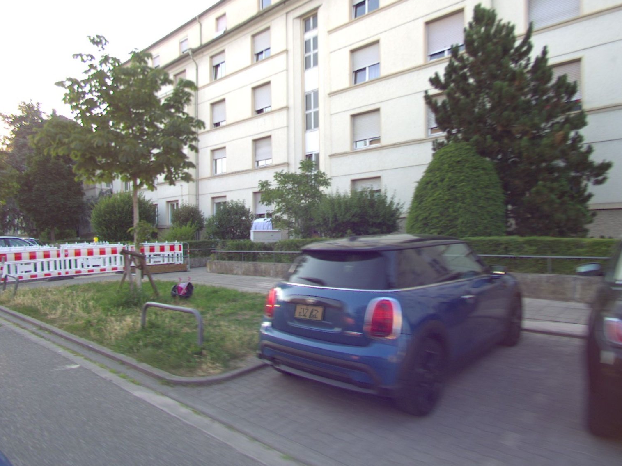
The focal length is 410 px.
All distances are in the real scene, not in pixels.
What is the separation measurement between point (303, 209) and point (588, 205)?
31.0 feet

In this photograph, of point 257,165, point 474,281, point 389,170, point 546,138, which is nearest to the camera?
point 474,281

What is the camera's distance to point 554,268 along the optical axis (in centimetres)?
814

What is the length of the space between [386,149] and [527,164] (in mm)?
7888

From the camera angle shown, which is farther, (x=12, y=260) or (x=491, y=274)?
(x=12, y=260)

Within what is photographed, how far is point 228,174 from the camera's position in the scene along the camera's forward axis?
25.3m

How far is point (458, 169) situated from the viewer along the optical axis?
35.4ft

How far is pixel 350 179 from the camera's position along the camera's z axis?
1945 centimetres

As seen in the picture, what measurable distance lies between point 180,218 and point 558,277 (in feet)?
69.3

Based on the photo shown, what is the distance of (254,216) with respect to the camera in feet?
68.8

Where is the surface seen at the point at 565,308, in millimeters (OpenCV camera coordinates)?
(4692, 1349, 7685)

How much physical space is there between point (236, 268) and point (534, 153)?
30.8 ft

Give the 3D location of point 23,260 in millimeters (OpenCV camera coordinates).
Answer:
(-9293, 856, 12980)

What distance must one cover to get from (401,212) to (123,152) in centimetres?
1029

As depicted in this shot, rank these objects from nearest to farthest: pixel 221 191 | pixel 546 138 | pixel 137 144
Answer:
pixel 137 144 → pixel 546 138 → pixel 221 191

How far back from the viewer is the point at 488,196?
34.4 ft

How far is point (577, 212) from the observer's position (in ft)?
32.2

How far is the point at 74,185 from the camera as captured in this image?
34.2m

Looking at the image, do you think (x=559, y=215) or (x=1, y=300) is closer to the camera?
(x=1, y=300)

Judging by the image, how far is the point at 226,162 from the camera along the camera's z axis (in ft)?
83.7

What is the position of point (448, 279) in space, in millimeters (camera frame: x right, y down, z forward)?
(1252, 416, 3775)

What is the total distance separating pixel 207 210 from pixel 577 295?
22689 mm

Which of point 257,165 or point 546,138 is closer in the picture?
point 546,138
